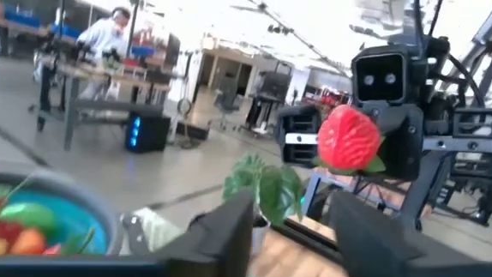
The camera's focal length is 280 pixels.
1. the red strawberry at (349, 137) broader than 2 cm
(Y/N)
Y
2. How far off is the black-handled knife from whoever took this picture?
around 35.8 cm
